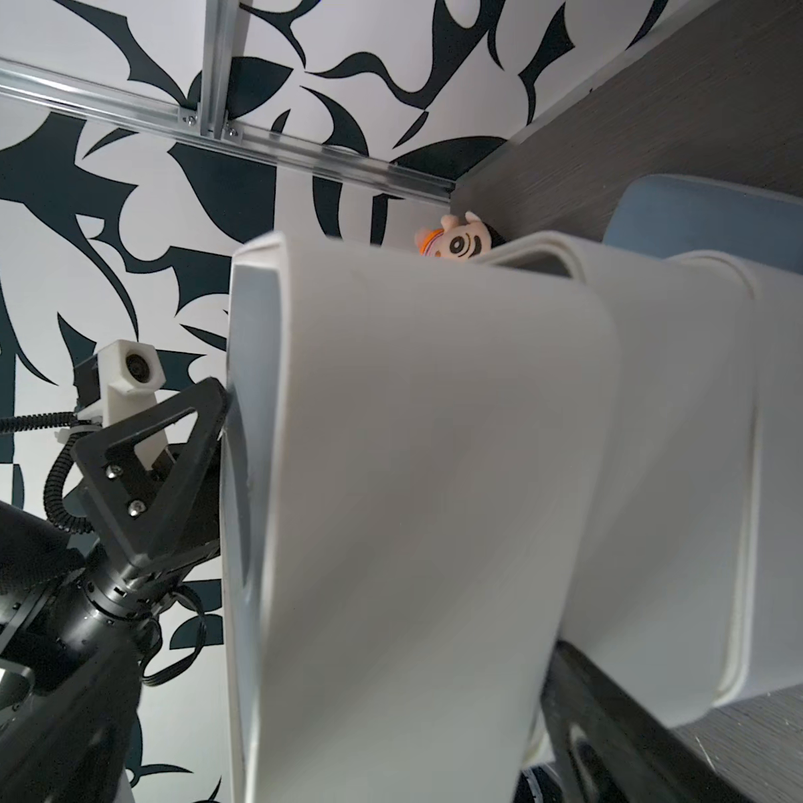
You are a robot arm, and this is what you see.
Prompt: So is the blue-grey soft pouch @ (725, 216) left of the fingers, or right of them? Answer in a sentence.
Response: Aligning the TCP with the blue-grey soft pouch @ (725, 216) requires a shift to the right.

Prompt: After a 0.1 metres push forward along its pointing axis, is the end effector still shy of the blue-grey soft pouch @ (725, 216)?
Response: Yes

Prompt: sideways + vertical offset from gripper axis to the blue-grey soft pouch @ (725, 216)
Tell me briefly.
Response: Move 0.280 metres to the right and 0.056 metres up.

